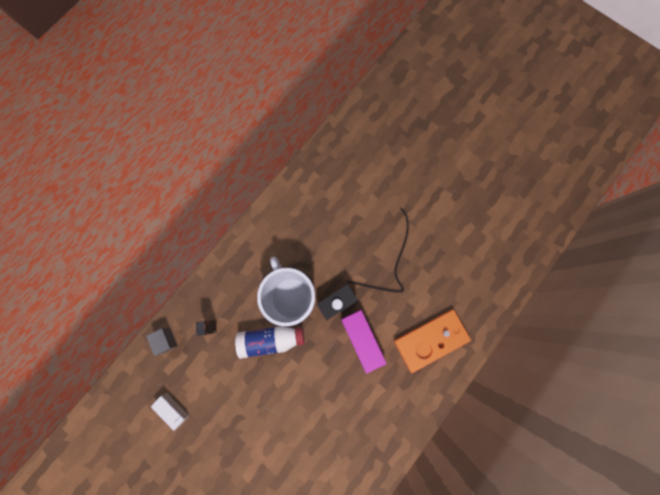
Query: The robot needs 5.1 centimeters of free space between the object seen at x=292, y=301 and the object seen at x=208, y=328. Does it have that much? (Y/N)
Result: Y.
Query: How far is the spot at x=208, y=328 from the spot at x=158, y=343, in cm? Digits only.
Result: 9.4
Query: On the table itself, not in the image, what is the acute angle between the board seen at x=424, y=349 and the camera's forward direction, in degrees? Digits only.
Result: 63
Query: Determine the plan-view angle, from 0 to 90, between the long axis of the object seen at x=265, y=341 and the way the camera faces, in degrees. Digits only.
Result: 82
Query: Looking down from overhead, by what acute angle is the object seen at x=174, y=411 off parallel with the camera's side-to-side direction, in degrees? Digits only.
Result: 42
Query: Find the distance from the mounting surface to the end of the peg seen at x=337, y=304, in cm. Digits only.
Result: 0.8
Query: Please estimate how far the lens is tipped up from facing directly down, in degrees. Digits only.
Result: 10
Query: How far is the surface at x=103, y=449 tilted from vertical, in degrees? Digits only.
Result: 90
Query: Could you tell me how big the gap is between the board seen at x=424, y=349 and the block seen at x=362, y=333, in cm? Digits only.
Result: 3.2
